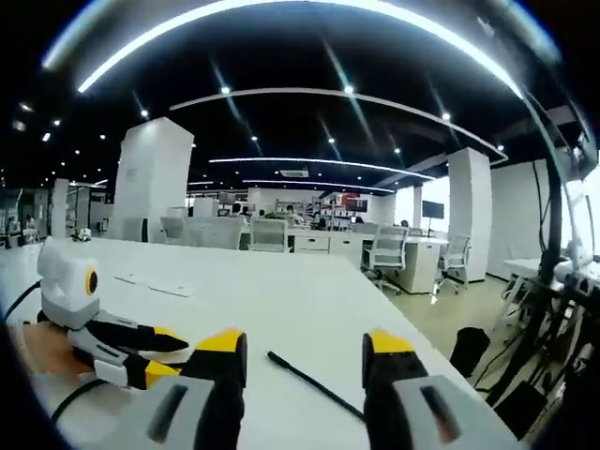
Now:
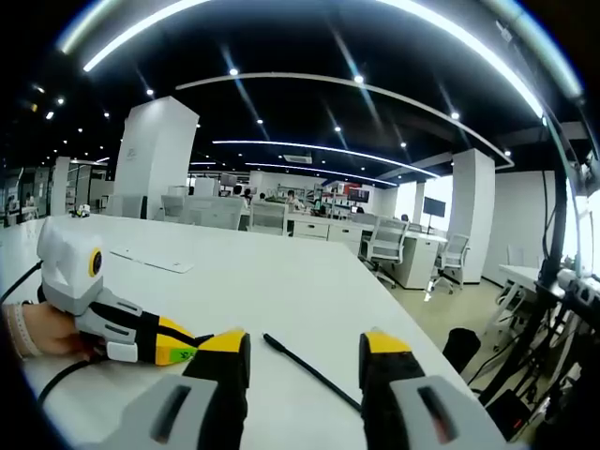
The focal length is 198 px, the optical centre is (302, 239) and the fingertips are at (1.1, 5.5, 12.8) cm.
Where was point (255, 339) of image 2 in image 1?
[258, 357]
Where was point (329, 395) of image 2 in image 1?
[332, 405]
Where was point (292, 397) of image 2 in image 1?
[296, 408]
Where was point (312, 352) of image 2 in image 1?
[316, 367]
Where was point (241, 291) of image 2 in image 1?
[244, 310]
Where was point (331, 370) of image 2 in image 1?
[334, 383]
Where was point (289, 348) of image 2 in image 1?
[293, 365]
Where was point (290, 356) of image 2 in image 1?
[294, 372]
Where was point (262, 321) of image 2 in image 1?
[265, 338]
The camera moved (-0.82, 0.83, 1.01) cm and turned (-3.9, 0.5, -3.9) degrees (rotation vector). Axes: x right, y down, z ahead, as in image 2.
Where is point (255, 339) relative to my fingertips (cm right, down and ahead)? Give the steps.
In image 1: (258, 357)
Lens distortion: too large to triangulate
Estimated depth ≈ 21.8 cm
Right of the camera ≈ -5.8 cm
Down from the camera ≈ 12.5 cm
From the fingertips = (right, down, depth) - fingertips = (-5.8, 12.5, 21.8) - (1.1, 5.5, 12.8) = (-6.9, 7.0, 9.0) cm
Between the fingers? no
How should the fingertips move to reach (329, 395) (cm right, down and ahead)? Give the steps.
In image 1: (332, 405)
Lens distortion: too large to triangulate
Estimated depth ≈ 14.3 cm
Right of the camera ≈ 2.6 cm
Down from the camera ≈ 14.8 cm
From the fingertips = (right, down, depth) - fingertips = (2.6, 14.8, 14.3) - (1.1, 5.5, 12.8) = (1.5, 9.3, 1.5) cm
Between the fingers? no
